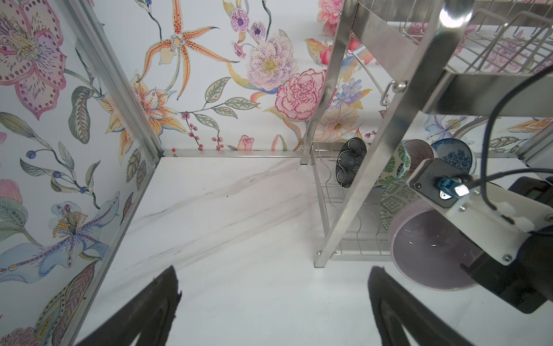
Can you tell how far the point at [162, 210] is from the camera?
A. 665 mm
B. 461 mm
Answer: B
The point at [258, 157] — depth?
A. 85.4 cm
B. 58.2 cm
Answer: B
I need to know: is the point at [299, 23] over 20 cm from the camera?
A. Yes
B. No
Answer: A
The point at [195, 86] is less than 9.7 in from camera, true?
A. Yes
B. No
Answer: B
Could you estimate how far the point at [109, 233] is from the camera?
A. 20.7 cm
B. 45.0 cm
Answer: B
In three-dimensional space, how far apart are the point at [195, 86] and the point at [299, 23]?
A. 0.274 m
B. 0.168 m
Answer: A
